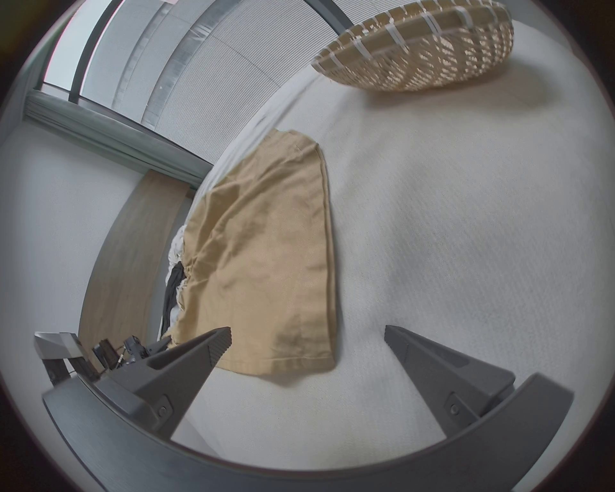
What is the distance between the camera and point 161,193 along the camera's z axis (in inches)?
37.90

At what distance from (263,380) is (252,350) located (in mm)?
36

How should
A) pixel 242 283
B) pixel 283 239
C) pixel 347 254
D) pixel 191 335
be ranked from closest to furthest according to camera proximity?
pixel 347 254 < pixel 283 239 < pixel 242 283 < pixel 191 335

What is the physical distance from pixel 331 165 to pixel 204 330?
0.346 meters

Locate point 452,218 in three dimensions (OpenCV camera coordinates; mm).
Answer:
(86, -16, 77)

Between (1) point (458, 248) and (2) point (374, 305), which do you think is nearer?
(1) point (458, 248)

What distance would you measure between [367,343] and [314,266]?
72mm

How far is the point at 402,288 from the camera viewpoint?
0.089m

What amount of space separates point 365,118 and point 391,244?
5.88 inches

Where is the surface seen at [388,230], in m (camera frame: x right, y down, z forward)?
(0.055, -0.011, 0.106)

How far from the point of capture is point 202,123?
887mm

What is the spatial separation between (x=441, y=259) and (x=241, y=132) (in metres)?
1.090

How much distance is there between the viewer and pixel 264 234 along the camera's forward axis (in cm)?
21.6

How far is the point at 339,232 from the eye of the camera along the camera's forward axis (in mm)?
135

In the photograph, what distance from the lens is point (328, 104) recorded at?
0.734 feet

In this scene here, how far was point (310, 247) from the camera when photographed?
0.496ft

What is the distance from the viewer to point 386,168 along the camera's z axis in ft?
0.382

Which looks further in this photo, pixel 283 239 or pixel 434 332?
pixel 283 239

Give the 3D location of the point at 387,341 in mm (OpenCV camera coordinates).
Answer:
(47, 56, 83)

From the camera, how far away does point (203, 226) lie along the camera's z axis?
30.4 centimetres

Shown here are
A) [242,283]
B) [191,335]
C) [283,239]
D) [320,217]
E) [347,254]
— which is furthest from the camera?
[191,335]

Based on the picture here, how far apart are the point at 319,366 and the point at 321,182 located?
16.8cm

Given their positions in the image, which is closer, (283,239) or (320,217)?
(320,217)
